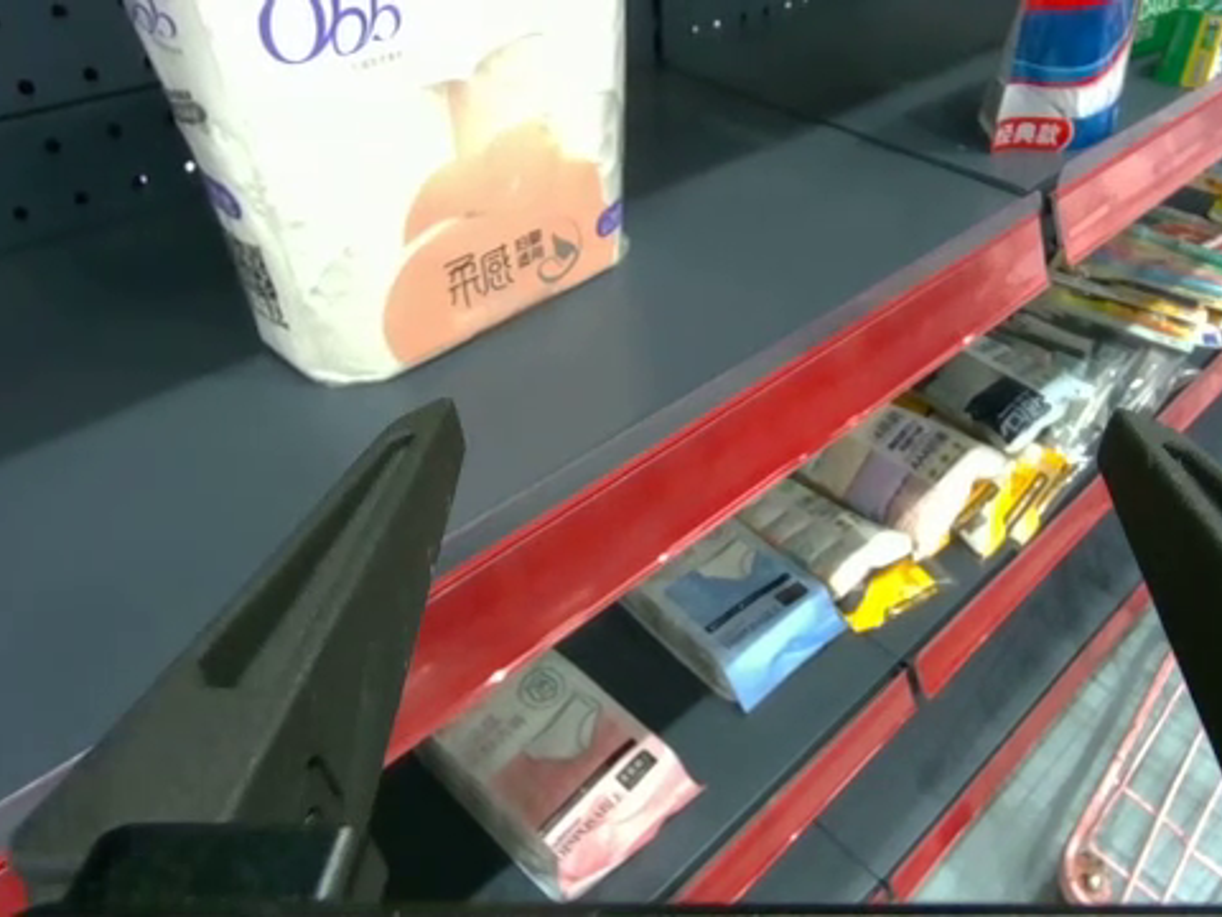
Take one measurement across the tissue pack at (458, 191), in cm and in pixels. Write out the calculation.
Physical span ≈ 15.2 cm
Edges: (207, 191), (619, 191)
Span in the image = 619 - 207 = 412 px
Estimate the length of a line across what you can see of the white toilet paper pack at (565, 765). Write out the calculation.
Physical span ≈ 12.7 cm
Edges: (492, 833), (623, 712)
Span in the image = √((623 - 492)² + (833 - 712)²) = 178 px
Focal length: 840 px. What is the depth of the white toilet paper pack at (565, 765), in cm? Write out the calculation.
Depth = focal length × physical span / span in the image = 840 × 12.7 / 178 = 59.9 cm
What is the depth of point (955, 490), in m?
0.79
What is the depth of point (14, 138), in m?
0.38
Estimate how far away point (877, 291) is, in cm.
36.9
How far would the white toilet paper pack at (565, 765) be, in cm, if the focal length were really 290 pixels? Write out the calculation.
Depth = focal length × physical span / span in the image = 290 × 12.7 / 178 = 20.7 cm
